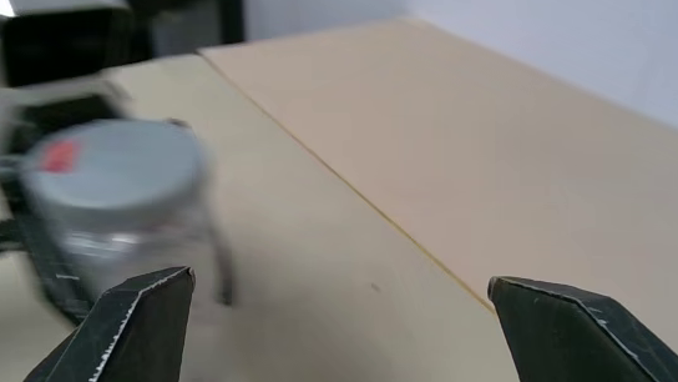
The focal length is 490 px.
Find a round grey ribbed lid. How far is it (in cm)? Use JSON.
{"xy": [105, 175], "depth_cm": 13.3}
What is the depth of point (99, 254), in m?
0.13
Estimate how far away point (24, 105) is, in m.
0.18
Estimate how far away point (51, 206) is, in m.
0.13
